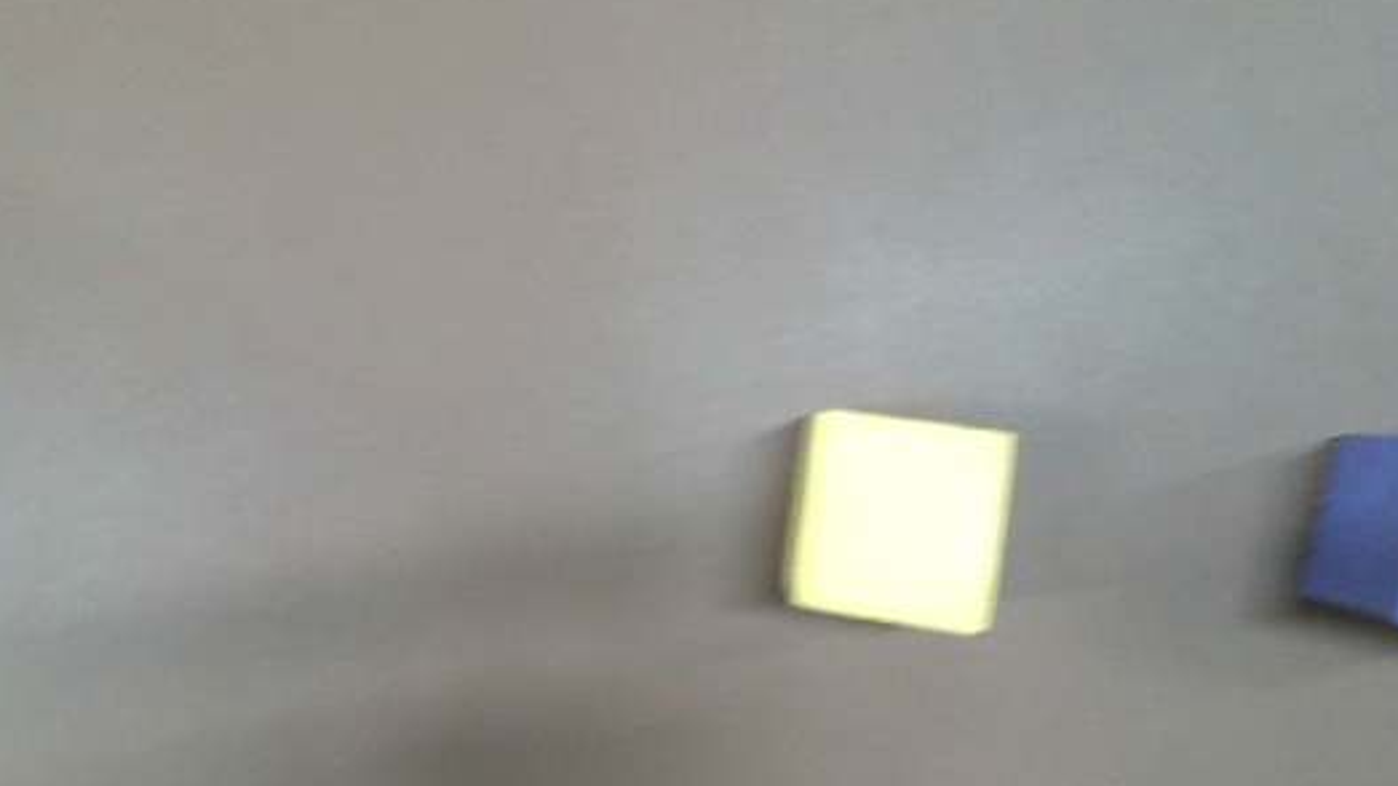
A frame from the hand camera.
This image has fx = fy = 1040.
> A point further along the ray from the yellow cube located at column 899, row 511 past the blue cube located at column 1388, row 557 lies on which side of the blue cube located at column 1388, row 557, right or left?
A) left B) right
B) right
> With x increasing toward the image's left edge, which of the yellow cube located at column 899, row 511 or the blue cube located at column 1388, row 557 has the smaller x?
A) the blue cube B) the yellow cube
A) the blue cube
